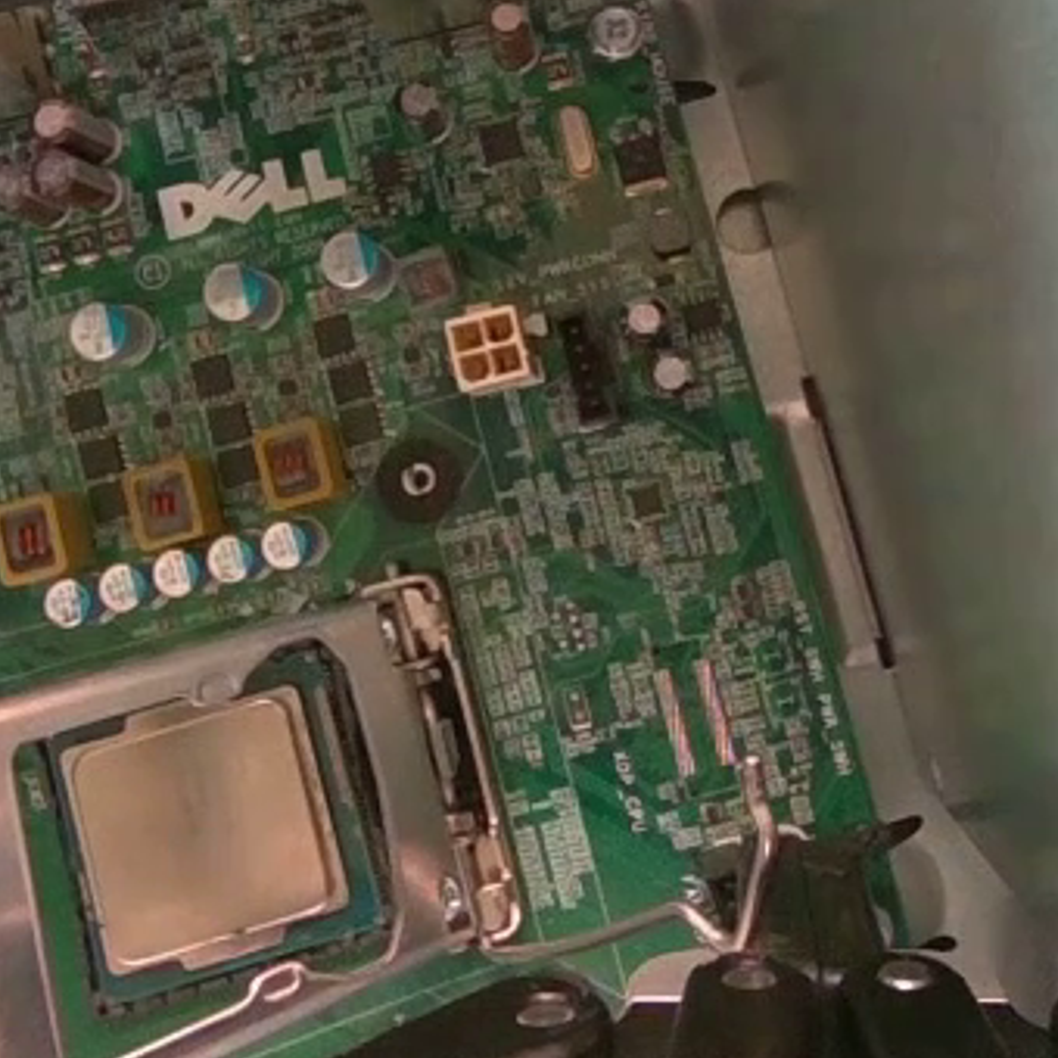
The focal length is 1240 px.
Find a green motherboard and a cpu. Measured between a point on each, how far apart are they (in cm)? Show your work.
Green motherboard: at (284, 427), depth ≈ 16.7 cm
Cpu: at (197, 832), depth ≈ 16.2 cm
Offset across the image ≈ 5.5 cm
Depth offset = 16.7 − 16.2 = 0.5 cm
Distance = √(offset across the image² + depth offset²) = √(5.5² + 0.5²) = 5.5 cm
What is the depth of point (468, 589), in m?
0.173
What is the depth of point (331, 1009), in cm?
16.6
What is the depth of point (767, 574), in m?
0.175
